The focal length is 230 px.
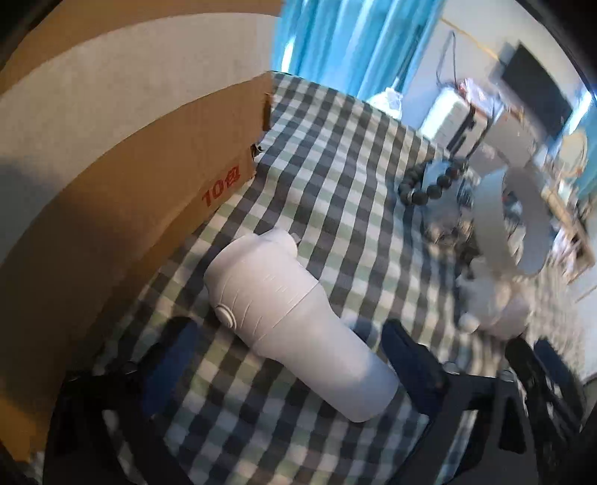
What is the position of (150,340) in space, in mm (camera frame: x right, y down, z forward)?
(-68, 42, 88)

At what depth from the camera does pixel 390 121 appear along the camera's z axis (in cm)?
19.0

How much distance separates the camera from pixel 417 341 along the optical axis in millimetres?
112

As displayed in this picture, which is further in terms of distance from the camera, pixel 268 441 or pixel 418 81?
pixel 418 81

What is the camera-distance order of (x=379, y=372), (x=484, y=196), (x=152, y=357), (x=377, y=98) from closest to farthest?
(x=152, y=357) < (x=379, y=372) < (x=484, y=196) < (x=377, y=98)

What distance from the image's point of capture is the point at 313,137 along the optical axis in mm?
169

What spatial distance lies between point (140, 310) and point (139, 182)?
0.07 meters

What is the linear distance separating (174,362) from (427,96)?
1843 mm

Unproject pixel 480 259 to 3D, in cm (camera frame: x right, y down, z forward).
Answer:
(14.5, 0.5, 13.2)

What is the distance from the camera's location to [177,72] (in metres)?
0.05

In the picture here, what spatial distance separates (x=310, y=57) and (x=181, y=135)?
6.150 feet

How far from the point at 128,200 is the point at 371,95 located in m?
1.87

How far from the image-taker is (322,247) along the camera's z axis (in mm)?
128

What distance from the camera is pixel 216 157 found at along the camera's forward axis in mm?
95

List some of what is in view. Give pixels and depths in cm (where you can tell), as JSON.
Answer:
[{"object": "white animal-shaped stand", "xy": [496, 305]}, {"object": "black bead bracelet", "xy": [431, 189]}, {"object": "cardboard box", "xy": [149, 194], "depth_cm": 7.1}]

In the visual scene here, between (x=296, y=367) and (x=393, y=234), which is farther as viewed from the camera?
(x=393, y=234)

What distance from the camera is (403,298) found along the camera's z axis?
12.3cm

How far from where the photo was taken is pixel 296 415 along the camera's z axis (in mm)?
85
